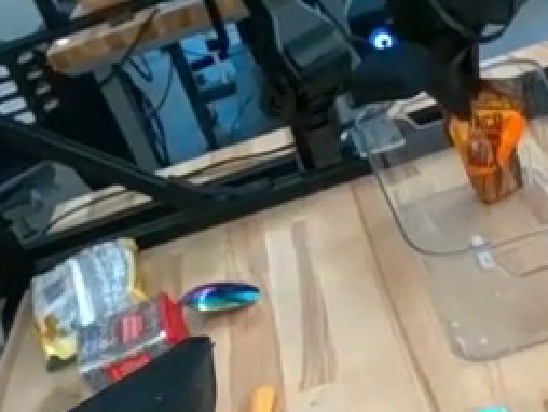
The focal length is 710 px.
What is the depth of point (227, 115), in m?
2.914
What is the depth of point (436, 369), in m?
0.505
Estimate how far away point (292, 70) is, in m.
0.655
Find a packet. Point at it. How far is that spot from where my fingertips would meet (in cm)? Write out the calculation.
Where the fingertips would meet: pixel (405, 375), depth: about 10.9 cm
Packet: pixel (488, 152), depth: about 62.1 cm
Forward = object depth - fingertip depth = 62.1 - 10.9 = 51.2 cm
Right of the fingertips: about 12.3 cm
Down from the fingertips: about -11.0 cm
Straight-line distance = sqrt(forward^2 + right^2 + down^2) = sqrt(51.2^2 + 12.3^2 + (-11.0)^2) = 53.8 cm
